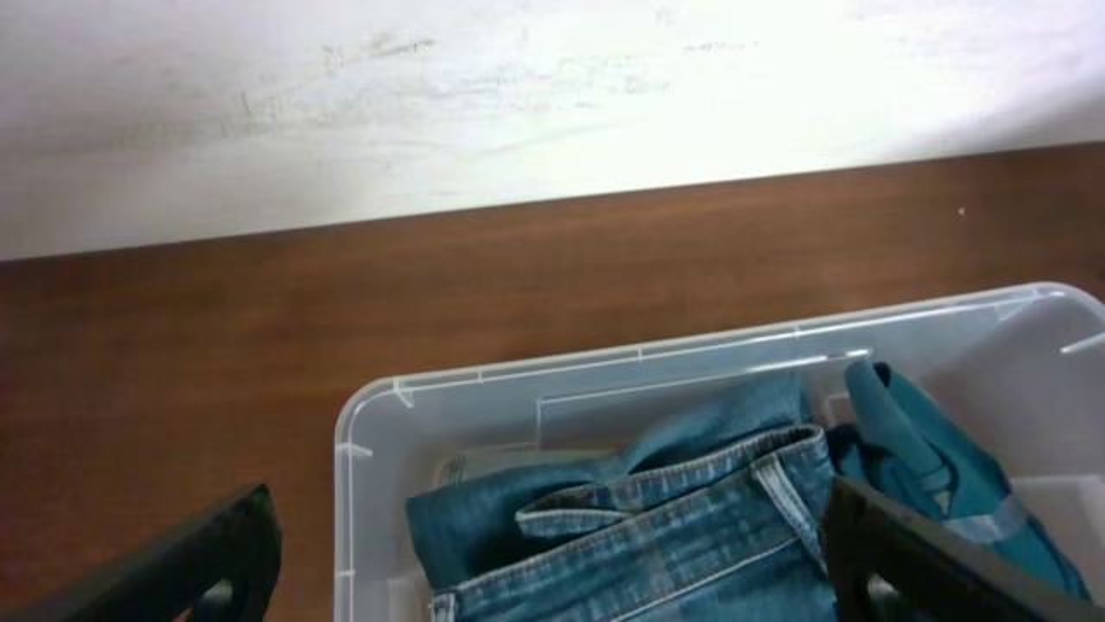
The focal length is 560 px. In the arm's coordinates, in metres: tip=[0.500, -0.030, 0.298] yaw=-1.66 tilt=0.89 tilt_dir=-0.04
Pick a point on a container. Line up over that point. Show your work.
Container: at (998, 348)
Spot straight below the gripper: (572, 550)
Gap right in the image ≈ 0.244 m
Gap up in the image ≈ 0.107 m
Image right, in the arm's axes = (cos(yaw), sin(yaw)) = (cos(-1.66), sin(-1.66)) = (-0.089, -0.996)
Image up, in the arm's axes = (-sin(yaw), cos(yaw)) = (0.996, -0.089)
Move = gap right × image right + gap up × image up = 0.244 × (-0.089, -0.996) + 0.107 × (0.996, -0.089) = (0.085, -0.253) m
New position = tip + move = (0.500, -0.030) + (0.085, -0.253) = (0.585, -0.283) m
Length of the move = √(0.085² + (-0.253)²) = 0.267 m
Already lined up (within 0.02 m)? 0.267 ≥ 0.02, so no
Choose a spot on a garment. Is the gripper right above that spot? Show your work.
Garment: at (653, 533)
Spot straight below the gripper: (572, 550)
Gap right in the image ≈ 0.039 m
Gap up in the image ≈ 0.008 m
Image right, in the arm's axes = (cos(yaw), sin(yaw)) = (cos(-1.66), sin(-1.66)) = (-0.089, -0.996)
Image up, in the arm's axes = (-sin(yaw), cos(yaw)) = (0.996, -0.089)
Move = gap right × image right + gap up × image up = 0.039 × (-0.089, -0.996) + 0.008 × (0.996, -0.089) = (0.004, -0.040) m
New position = tip + move = (0.500, -0.030) + (0.004, -0.040) = (0.504, -0.070) m
Length of the move = √(0.004² + (-0.040)²) = 0.040 m
Lined up (within 0.02 m)? 0.040 ≥ 0.02, so no
